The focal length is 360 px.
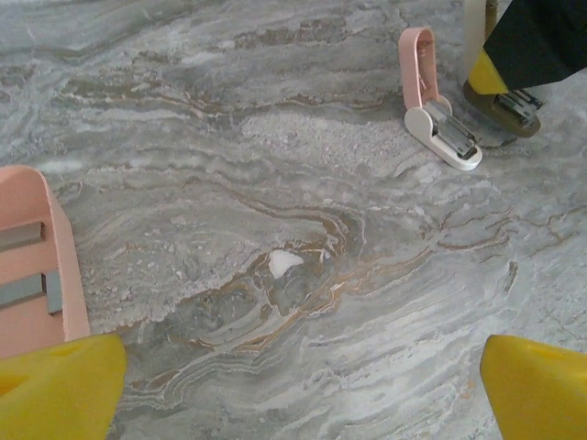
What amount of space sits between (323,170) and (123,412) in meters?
0.20

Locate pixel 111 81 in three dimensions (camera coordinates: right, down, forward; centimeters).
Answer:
(-16.2, -12.1, 31.0)

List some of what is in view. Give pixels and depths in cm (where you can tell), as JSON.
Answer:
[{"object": "stapler", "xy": [431, 102], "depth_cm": 27.9}, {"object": "small pale fleck", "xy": [284, 263], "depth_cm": 23.0}, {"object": "salmon tray", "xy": [55, 275]}, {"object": "staples", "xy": [20, 236], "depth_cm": 22.4}]

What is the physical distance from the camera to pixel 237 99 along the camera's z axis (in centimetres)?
30.5

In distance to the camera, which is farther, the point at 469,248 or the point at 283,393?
the point at 469,248

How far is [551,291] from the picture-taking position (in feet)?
0.75

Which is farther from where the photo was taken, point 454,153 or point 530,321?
point 454,153

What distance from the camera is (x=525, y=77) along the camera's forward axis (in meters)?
0.23

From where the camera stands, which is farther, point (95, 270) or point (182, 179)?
point (182, 179)

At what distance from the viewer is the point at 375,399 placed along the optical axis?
191 millimetres

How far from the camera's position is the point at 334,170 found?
0.27 m

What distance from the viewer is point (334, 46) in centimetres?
35.1

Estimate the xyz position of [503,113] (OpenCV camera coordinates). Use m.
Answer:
(0.160, -0.084, 0.278)

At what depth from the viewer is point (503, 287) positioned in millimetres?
229

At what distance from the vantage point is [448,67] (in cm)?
34.3

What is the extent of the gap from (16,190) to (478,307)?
0.29 meters

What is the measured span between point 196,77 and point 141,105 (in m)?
0.06

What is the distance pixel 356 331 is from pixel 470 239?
0.344ft
